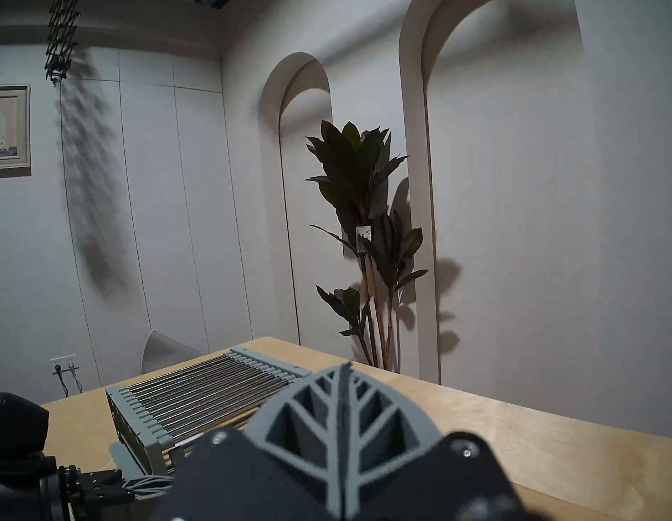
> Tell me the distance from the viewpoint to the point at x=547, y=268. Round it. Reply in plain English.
Relative to the camera, the point at x=547, y=268 sits at a depth of 1.4 m.
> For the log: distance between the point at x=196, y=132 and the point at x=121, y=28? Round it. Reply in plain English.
Taking depth into account, the point at x=196, y=132 and the point at x=121, y=28 are 0.9 m apart.
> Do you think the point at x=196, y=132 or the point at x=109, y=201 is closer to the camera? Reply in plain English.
Between the point at x=196, y=132 and the point at x=109, y=201, the one more in the foreground is the point at x=109, y=201.
